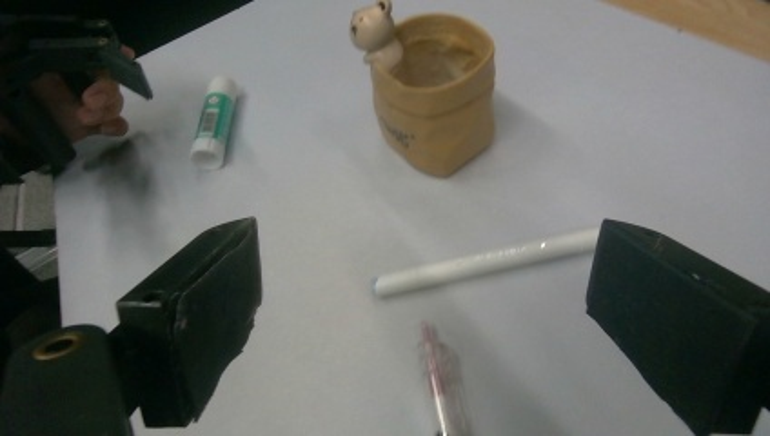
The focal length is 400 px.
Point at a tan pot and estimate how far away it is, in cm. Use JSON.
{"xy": [434, 91], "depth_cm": 21.2}
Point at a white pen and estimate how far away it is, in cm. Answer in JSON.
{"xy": [547, 249], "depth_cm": 21.7}
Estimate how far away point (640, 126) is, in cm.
26.3
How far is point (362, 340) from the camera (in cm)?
22.1
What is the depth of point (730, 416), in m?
0.062
